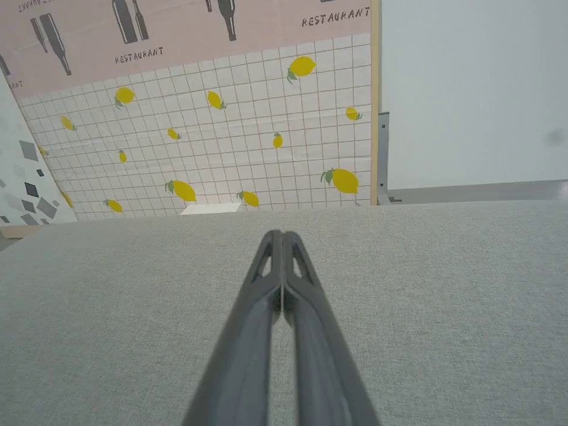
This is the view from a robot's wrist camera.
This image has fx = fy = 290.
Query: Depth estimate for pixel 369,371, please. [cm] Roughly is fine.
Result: 22 centimeters
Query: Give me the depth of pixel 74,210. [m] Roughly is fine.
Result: 1.20 meters
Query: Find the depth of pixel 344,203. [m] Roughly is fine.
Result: 0.96 meters
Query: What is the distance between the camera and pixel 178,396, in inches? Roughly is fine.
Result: 9 inches
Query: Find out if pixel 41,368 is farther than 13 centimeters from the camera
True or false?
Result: True
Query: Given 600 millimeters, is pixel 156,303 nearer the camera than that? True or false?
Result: True
